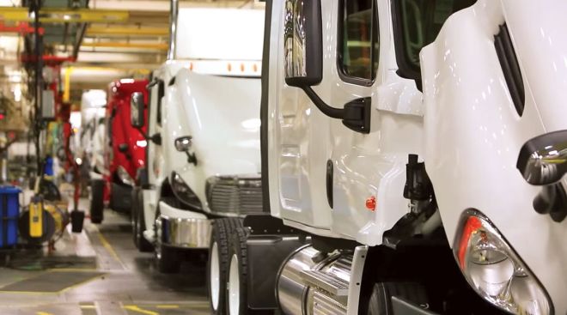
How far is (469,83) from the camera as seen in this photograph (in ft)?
11.5

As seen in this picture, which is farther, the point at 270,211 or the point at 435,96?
the point at 270,211

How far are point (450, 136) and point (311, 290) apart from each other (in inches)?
98.7

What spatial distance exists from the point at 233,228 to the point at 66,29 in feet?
42.3

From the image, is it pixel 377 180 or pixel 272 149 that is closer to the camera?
pixel 377 180

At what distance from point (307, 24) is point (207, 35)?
20.6 feet

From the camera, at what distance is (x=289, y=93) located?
20.0 ft

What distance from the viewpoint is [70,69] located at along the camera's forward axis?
32.4m

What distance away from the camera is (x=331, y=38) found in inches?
207

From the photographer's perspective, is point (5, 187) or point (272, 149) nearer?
point (272, 149)

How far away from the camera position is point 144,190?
12.7 metres

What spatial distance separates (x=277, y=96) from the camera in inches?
251

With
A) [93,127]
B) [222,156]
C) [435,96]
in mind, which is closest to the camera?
[435,96]

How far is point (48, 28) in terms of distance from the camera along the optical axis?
66.8ft

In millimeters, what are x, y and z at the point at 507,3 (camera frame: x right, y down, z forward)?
(766, -526, 3334)

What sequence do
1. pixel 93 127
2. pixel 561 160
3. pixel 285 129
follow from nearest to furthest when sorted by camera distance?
pixel 561 160 < pixel 285 129 < pixel 93 127

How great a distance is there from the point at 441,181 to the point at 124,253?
11.7 meters

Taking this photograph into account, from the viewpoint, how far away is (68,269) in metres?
12.8

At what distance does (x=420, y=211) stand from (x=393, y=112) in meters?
0.52

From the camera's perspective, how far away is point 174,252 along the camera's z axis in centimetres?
1097

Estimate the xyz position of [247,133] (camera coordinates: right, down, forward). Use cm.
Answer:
(-39, -26, 1056)

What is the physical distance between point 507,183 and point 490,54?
0.50m

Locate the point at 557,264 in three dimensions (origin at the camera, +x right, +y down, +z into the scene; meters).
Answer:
(0.88, 0.34, 3.12)
